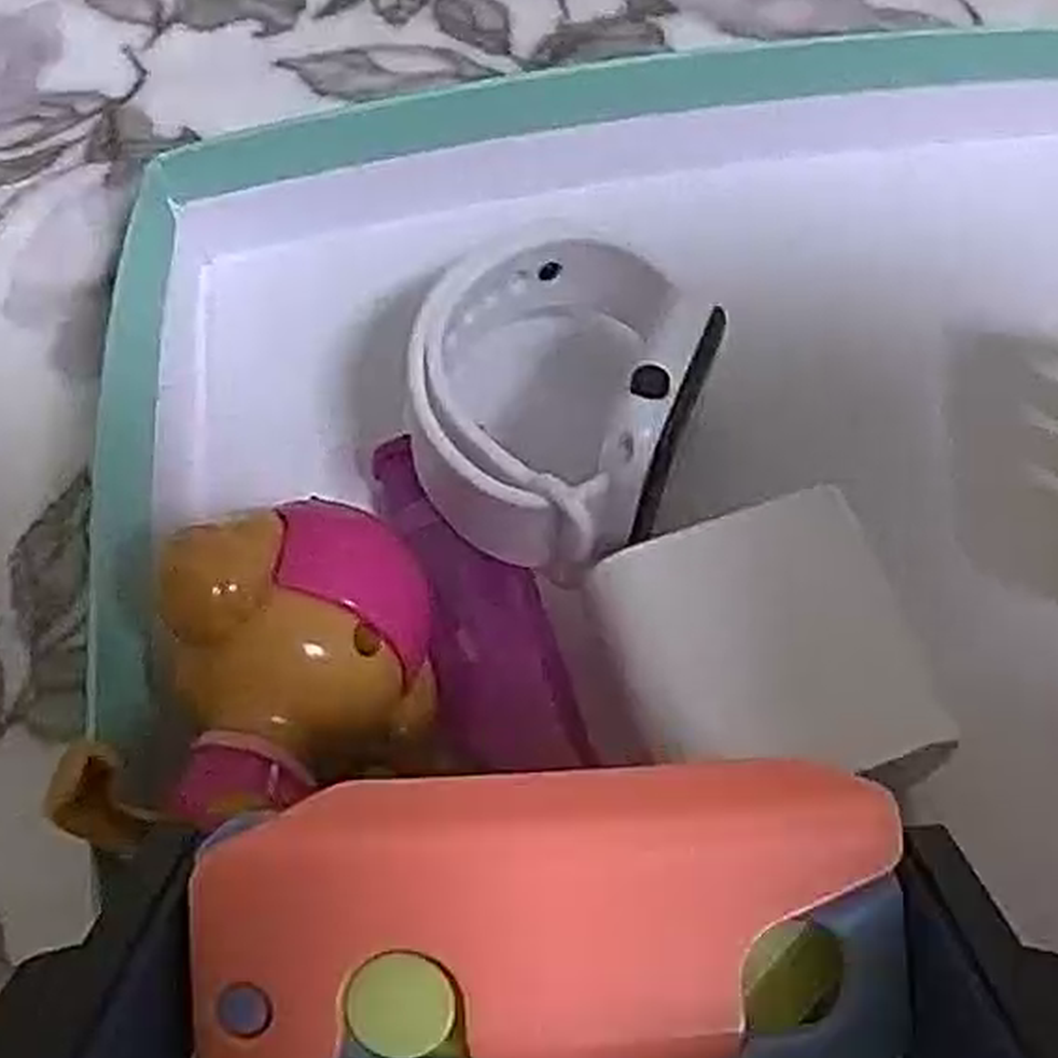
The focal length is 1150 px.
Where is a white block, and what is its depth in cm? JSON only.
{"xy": [780, 648], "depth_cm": 15.3}
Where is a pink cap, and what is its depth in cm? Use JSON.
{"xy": [353, 562], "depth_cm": 15.8}
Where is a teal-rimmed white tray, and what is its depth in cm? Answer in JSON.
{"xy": [734, 60], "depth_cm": 21.2}
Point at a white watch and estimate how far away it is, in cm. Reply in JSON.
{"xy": [547, 396], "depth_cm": 20.8}
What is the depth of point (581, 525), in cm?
16.3
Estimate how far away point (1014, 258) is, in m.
0.217
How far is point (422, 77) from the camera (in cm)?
25.8
